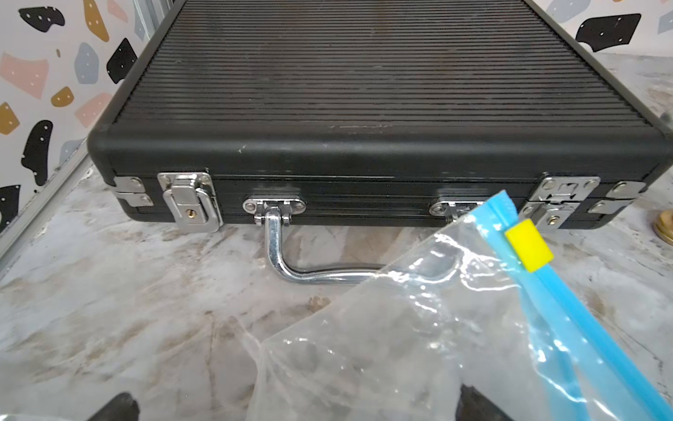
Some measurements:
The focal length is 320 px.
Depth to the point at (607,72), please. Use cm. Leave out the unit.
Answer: 21.5
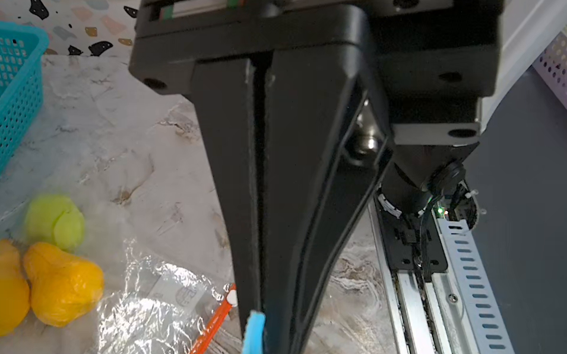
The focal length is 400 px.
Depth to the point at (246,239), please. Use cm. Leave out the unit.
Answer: 10.3
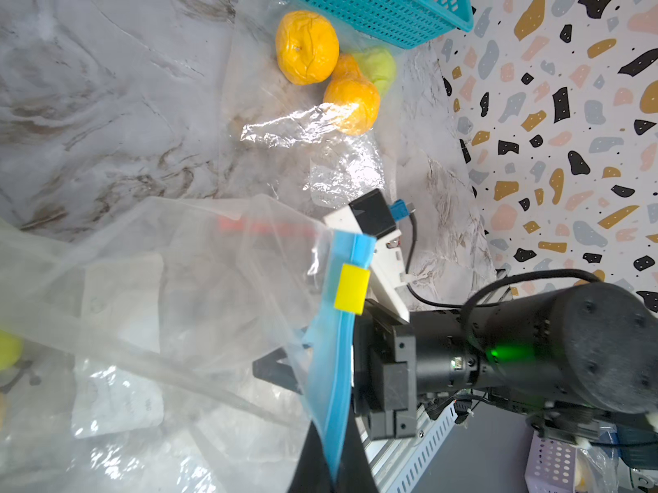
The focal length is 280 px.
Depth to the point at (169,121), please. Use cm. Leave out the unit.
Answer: 27.0
